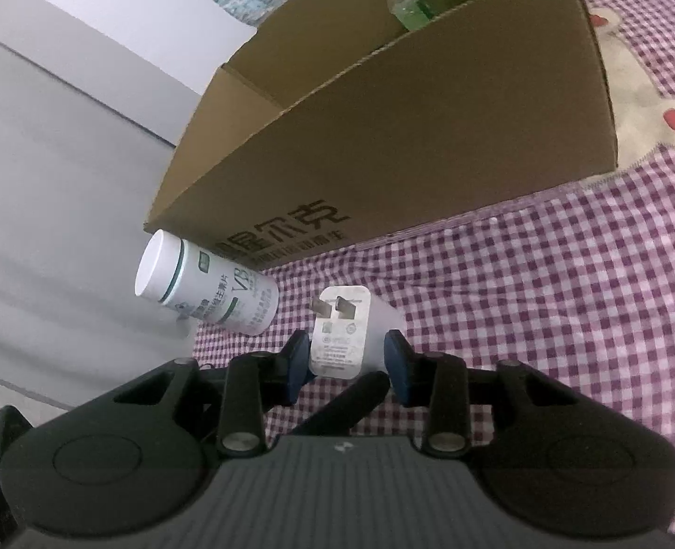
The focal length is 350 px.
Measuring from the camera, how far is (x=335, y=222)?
233 mm

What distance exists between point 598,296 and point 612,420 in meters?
0.103

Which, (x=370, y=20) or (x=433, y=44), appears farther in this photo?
(x=370, y=20)

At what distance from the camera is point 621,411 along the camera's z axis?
0.336 ft

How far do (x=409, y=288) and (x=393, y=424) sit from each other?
3.14 inches

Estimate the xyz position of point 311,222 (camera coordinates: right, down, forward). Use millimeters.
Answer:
(-18, -36, 236)

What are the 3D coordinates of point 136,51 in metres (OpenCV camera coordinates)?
(-0.652, -0.699, 0.793)

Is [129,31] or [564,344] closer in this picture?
[564,344]

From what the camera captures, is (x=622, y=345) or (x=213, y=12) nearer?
(x=622, y=345)

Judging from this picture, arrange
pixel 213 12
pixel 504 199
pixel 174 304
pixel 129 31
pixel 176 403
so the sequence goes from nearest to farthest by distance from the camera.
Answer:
pixel 176 403 → pixel 504 199 → pixel 174 304 → pixel 129 31 → pixel 213 12

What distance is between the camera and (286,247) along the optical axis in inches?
10.81

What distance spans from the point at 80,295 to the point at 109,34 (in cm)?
83.5

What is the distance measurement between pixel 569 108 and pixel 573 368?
0.388ft

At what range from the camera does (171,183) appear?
0.279m

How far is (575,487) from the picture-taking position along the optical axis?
0.038 m

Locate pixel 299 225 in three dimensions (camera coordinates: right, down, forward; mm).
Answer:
(-27, -34, 242)

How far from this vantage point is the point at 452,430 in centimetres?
6.1

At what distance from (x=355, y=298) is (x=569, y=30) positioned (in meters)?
0.148

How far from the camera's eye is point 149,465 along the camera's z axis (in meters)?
0.046

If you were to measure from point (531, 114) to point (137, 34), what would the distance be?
123.7 centimetres

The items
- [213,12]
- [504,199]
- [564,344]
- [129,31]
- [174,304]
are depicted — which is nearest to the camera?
[564,344]

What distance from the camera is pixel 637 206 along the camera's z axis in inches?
4.82

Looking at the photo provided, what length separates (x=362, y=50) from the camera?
0.316 meters
